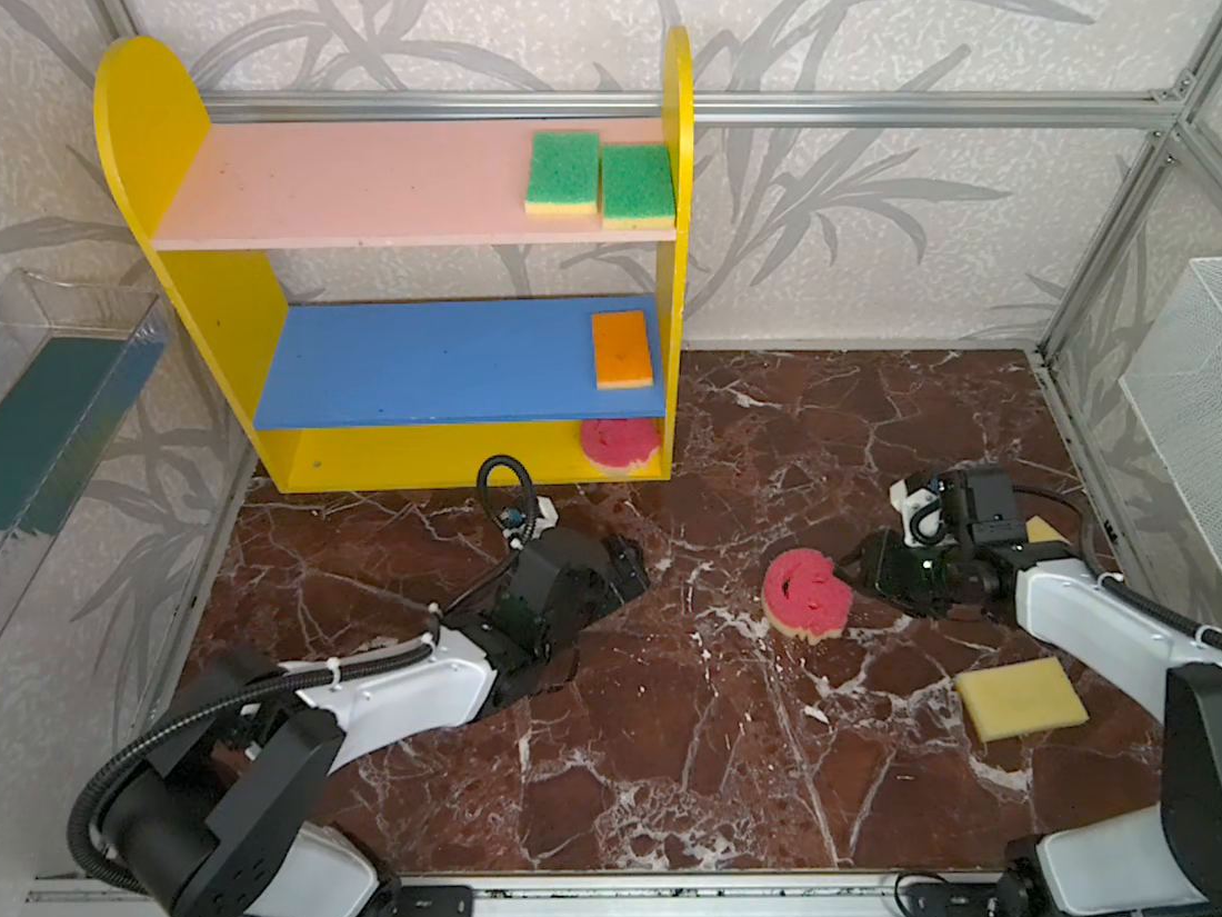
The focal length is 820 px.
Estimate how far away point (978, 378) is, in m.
1.210
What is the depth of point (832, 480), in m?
1.085
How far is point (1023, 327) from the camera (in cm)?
125.7
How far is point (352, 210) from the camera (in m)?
0.785
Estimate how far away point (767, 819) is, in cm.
81.9
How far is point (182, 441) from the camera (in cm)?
104.8
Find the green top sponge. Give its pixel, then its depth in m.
(562, 179), 0.790 m
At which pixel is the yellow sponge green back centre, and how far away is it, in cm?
(638, 182), 78.7 cm
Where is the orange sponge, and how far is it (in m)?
(621, 338), 1.031 m
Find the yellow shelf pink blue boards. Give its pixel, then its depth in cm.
(334, 397), 98.0 cm
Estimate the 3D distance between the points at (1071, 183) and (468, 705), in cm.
98.9
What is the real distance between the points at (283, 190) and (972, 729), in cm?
90.3
